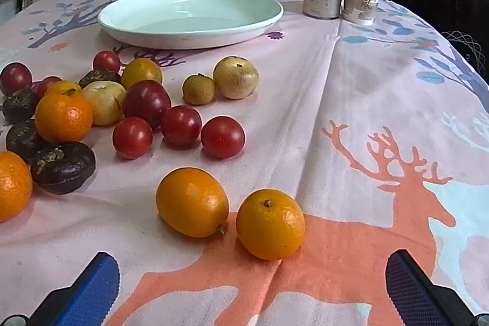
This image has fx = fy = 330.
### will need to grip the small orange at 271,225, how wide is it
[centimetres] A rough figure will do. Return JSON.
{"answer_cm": 3}

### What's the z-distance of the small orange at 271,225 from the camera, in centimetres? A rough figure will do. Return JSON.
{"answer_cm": 15}

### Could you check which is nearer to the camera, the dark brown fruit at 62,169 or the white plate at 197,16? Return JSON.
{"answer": "dark brown fruit"}

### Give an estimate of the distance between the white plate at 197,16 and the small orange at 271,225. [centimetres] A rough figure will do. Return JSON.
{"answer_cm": 41}

